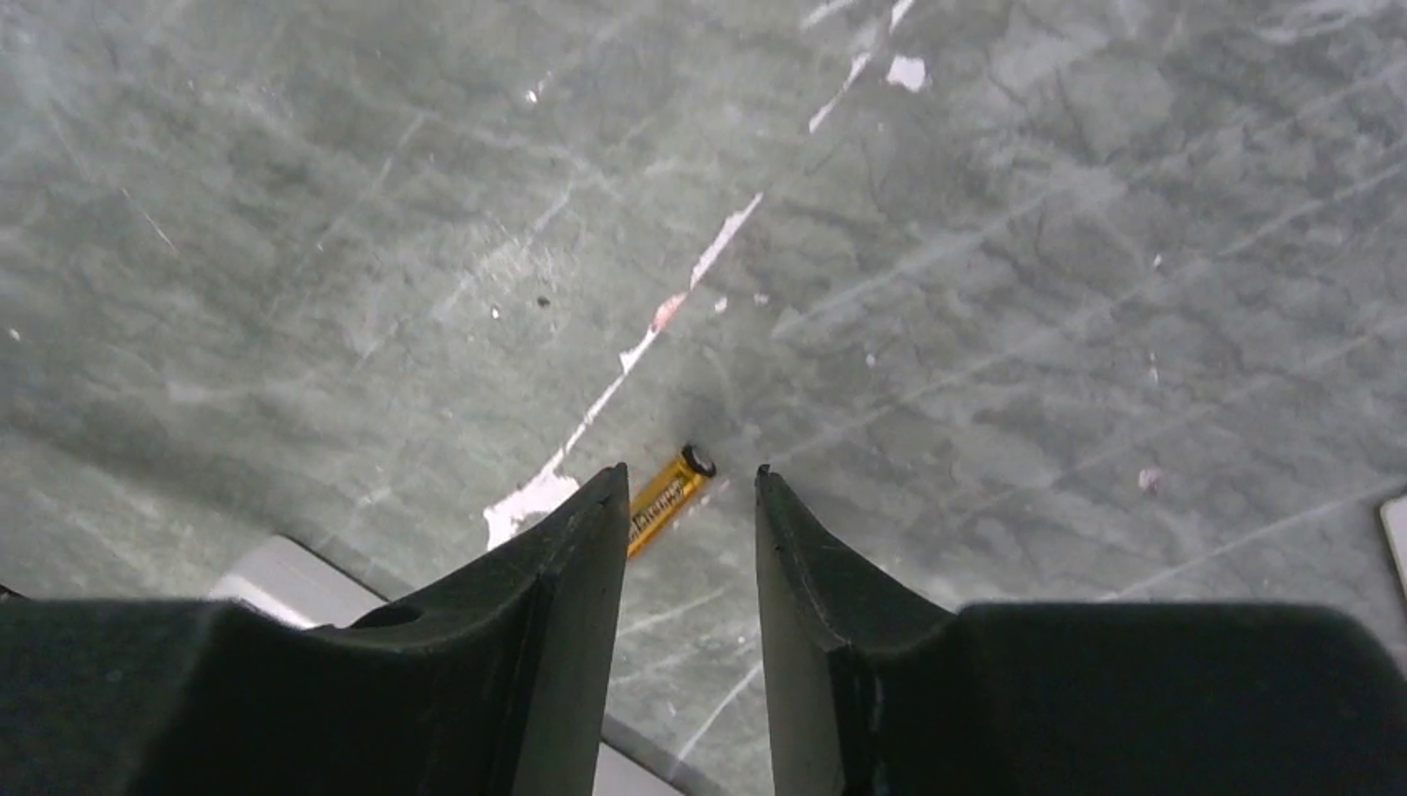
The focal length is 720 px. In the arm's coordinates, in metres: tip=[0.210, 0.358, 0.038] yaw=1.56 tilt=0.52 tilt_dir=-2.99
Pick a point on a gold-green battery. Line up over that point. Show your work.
Gold-green battery: at (691, 468)
Going straight down, the gripper lands at: (703, 433)
Offset right in the image ~ -0.003 m
Offset up in the image ~ -0.008 m
Image right, in the arm's axes = (cos(yaw), sin(yaw)) = (cos(1.56), sin(1.56)) = (0.011, 1.000)
Image up, in the arm's axes = (-sin(yaw), cos(yaw)) = (-1.000, 0.011)
Move = offset right * image right + offset up * image up = -0.003 * (0.011, 1.000) + (-0.008) * (-1.000, 0.011) = (0.008, -0.003) m
Target = tip + move = (0.210, 0.358) + (0.008, -0.003) = (0.218, 0.355) m
Distance to move = sqrt(0.008**2 + (-0.003)**2) = 0.009 m
Already lined up (within 0.02 m)? 0.009 < 0.02, so yes
